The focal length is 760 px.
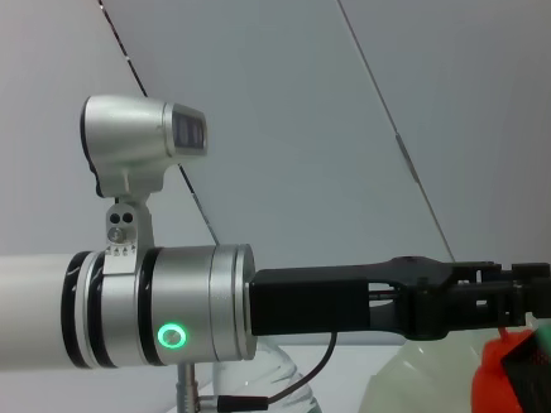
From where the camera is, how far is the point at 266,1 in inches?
28.77

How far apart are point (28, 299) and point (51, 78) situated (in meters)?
0.595

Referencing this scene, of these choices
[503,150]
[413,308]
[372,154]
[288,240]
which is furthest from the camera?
[288,240]

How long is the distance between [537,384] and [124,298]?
206 millimetres

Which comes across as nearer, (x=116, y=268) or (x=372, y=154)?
(x=116, y=268)

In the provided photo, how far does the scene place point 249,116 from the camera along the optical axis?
0.836 meters

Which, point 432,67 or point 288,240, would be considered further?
point 288,240

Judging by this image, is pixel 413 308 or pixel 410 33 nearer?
pixel 413 308

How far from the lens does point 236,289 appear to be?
1.261ft

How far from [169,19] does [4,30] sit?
0.198 metres

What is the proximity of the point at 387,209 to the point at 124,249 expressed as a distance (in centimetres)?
37.9

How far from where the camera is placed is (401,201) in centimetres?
71.0

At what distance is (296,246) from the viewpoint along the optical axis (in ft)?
2.882

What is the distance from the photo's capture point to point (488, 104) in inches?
22.98

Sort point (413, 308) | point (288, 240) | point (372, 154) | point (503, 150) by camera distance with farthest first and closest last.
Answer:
1. point (288, 240)
2. point (372, 154)
3. point (503, 150)
4. point (413, 308)

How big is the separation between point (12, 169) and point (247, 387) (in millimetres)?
537

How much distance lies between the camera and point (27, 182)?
909 millimetres

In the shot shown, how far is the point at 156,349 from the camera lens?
1.281ft

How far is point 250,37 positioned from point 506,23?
303 millimetres

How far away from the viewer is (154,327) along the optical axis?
38.6 centimetres

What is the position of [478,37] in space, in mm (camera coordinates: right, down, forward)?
(152, -127, 564)

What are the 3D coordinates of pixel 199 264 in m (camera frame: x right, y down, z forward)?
(-0.039, 0.030, 0.395)

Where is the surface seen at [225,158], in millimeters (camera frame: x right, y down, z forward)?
(-59, -57, 909)
